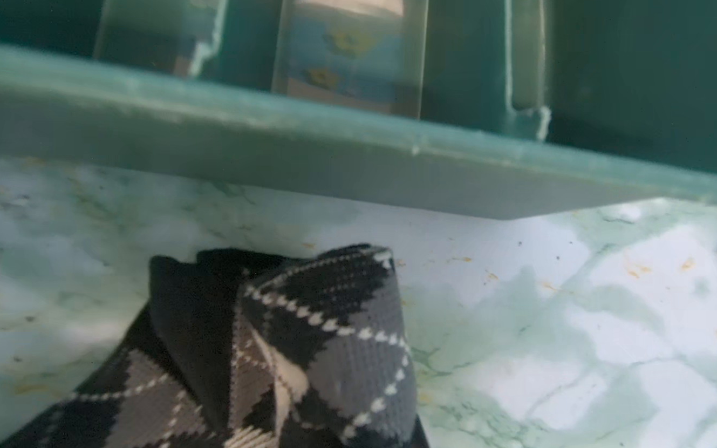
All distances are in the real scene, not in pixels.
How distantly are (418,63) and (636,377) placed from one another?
0.495 ft

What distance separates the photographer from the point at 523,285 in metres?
0.143

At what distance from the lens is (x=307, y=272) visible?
0.270 ft

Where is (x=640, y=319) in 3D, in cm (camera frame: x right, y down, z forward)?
(11.9, 3.8, 14.8)

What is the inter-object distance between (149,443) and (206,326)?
0.037 meters

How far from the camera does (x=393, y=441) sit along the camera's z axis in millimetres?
74

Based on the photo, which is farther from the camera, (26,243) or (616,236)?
(616,236)

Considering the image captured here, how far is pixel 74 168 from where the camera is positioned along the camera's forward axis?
0.410 ft

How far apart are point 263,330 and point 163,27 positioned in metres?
0.113

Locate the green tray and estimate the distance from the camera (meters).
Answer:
(218, 106), 0.050 meters

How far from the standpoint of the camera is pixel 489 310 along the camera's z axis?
13.9cm

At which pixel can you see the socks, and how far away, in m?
(318, 361), 0.078 m

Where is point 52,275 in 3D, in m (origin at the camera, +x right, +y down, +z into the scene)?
(-0.099, 0.016, 0.120)

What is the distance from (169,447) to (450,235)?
4.52 inches

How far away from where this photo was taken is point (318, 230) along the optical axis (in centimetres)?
13.4

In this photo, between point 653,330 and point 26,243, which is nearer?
point 26,243

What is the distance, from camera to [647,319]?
14.9cm

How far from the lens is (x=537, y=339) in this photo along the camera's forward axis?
0.461 ft

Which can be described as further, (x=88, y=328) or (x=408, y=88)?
(x=408, y=88)
